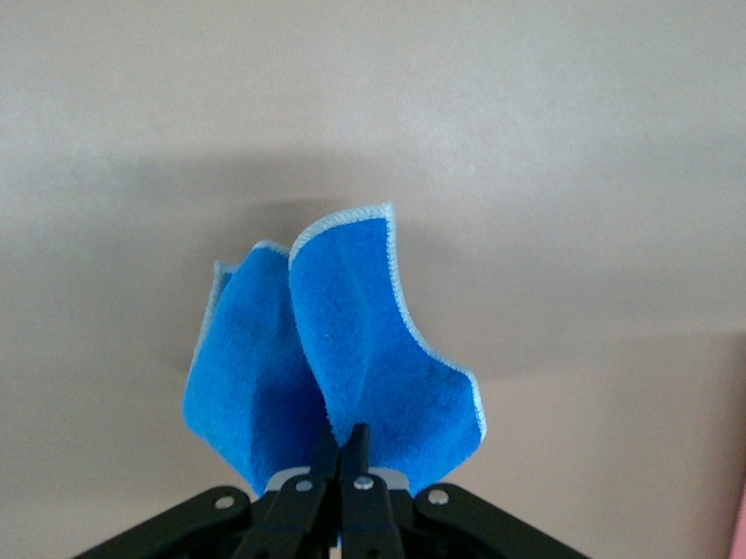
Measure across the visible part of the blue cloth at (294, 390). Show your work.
Physical size ~ 8.5 cm
Endpoints: (200, 436), (416, 331)
Size in pixels = sqrt((416 - 200)**2 + (436 - 331)**2) = 240 px
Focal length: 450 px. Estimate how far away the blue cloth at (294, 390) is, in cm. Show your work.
Depth = focal length * physical size / size in pixels = 450 * 8.5 / 240 = 15.9 cm
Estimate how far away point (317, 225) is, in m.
0.152
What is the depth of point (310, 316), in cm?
14.5
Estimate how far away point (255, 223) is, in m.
0.322
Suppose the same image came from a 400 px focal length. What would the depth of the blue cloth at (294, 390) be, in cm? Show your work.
Depth = focal length * physical size / size in pixels = 400 * 8.5 / 240 = 14.2 cm
